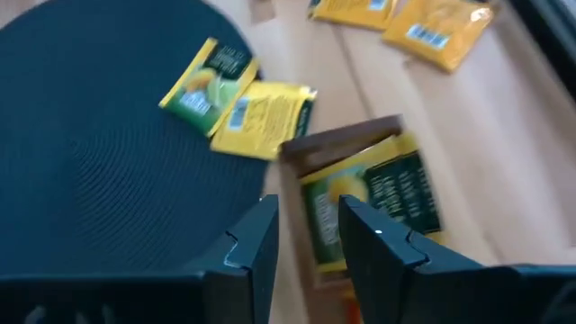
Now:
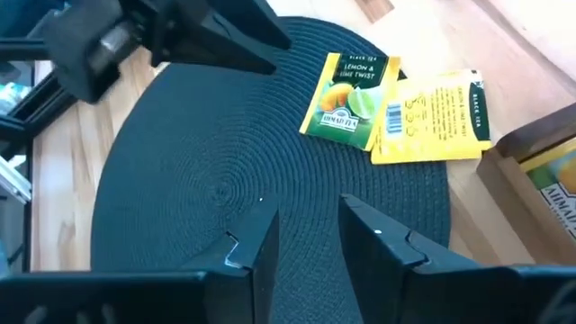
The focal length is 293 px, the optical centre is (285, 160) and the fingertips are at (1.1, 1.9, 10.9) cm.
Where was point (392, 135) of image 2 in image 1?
[233, 127]
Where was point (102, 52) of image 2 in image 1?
out of view
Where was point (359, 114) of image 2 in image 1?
[212, 101]
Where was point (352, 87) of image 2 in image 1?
[215, 76]
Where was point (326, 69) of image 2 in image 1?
[201, 53]
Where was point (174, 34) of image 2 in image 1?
out of view
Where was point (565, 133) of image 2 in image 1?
[341, 154]
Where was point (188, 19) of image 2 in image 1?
out of view
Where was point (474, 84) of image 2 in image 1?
[308, 101]
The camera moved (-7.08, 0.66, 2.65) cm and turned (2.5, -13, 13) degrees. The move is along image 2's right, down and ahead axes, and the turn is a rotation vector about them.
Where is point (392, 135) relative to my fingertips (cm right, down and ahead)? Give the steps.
Same point in image 1: (233, 127)
Lens distortion: small
With the camera's turn undone = (233, 127) rotated by (-2.5, 13, -13) degrees = (295, 145)
Disparity in x = 295 - 392 = -97 px
Pixels from centre = 295 - 285 = 10 px
Depth = (focal length * move right - pixels from centre * move ahead) / disparity = (293 * (-7.08) - 10 * 2.65) / (-97) = (-2074.44 - 26.5) / (-97) = -2100.94 / (-97) = 21.7 cm
Right of the camera = (x - centre x) * depth / focal length = (392 - 285) * 21.7 / 293 = 7.9 cm
Down from the camera = (y - centre y) * depth / focal length = (135 - 160) * 21.7 / 293 = -1.9 cm
From the fingertips = (right, down, depth) - fingertips = (7.9, -1.9, 21.7) - (1.1, 1.9, 10.9) = (6.8, -3.8, 10.8) cm
Would closing now pinch that exact spot? no
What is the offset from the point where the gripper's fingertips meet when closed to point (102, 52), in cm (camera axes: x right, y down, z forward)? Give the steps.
Same point in image 1: out of view, so can't triangulate
Depth by eye ~ 13.7 cm
Right of the camera ~ -8.7 cm
Down from the camera ~ -5.1 cm
From the fingertips = (right, down, depth) - fingertips = (-8.7, -5.1, 13.7) - (1.1, 1.9, 10.9) = (-9.8, -7.0, 2.8) cm
Would closing now pinch that exact spot? no
